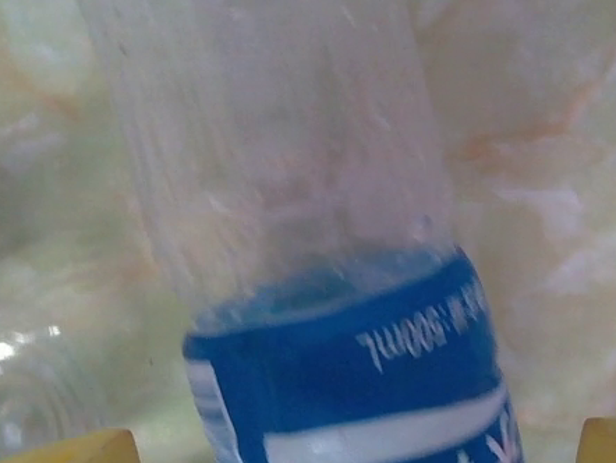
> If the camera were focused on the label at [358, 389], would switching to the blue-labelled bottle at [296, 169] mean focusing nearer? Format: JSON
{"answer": "no"}
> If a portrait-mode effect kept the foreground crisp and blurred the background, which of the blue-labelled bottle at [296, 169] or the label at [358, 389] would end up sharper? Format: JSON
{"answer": "the label"}
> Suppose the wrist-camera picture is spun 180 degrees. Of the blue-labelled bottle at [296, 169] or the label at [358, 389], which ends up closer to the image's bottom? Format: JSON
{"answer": "the blue-labelled bottle"}
